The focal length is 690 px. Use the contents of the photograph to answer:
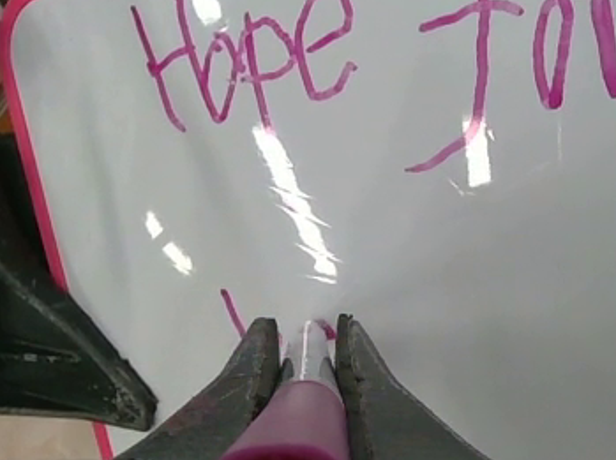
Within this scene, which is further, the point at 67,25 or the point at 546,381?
the point at 67,25

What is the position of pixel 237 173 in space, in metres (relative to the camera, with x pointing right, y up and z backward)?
(-0.022, 0.018, -0.223)

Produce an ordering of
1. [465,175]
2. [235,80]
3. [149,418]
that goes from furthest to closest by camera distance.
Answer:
1. [149,418]
2. [235,80]
3. [465,175]

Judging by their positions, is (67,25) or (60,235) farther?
(60,235)

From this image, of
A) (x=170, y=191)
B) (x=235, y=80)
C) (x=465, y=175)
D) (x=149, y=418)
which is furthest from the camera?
(x=149, y=418)

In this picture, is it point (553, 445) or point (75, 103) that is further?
point (75, 103)

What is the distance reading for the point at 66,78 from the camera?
246 millimetres

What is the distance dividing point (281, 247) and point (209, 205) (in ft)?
0.096

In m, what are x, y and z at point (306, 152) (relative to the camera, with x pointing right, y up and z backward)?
(0.000, 0.023, -0.210)

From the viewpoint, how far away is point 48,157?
10.19 inches

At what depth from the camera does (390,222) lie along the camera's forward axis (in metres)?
0.202

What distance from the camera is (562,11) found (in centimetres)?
16.9

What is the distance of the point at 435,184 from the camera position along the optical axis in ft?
0.636

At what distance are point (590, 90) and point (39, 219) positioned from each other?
0.658ft

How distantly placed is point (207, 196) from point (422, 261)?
0.248ft

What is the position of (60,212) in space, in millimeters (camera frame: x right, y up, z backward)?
(-93, 7, -263)

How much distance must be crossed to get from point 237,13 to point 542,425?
151mm

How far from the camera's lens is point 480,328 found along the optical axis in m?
0.196

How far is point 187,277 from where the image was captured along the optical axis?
0.242 metres

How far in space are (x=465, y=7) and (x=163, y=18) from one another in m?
0.097

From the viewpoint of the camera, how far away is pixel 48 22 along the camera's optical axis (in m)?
0.244

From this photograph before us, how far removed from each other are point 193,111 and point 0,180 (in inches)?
3.79

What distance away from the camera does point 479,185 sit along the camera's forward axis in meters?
0.188
